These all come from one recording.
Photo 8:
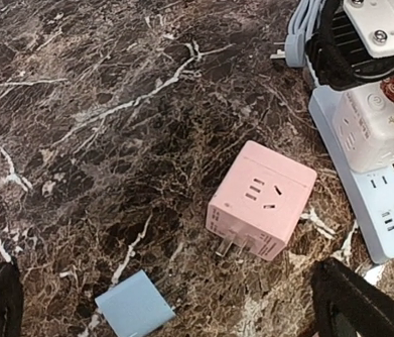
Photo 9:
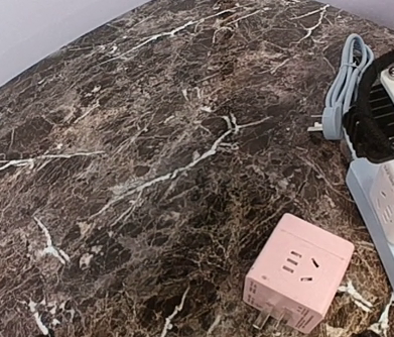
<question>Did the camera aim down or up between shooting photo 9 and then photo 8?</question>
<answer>Down.</answer>
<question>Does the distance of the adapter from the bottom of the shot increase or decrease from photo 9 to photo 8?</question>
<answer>Increase.</answer>
